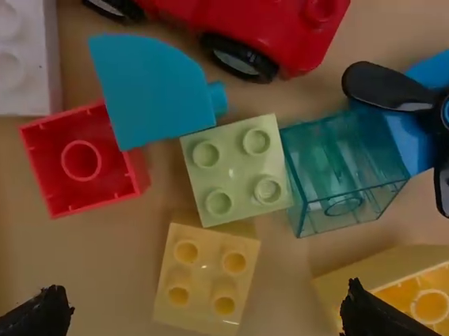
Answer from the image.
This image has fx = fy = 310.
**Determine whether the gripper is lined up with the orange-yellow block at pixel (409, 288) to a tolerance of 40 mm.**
no

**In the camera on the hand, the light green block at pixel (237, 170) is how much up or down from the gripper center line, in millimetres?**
35 mm up

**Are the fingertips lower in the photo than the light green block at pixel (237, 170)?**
yes

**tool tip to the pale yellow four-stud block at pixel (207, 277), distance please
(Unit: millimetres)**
~15 mm

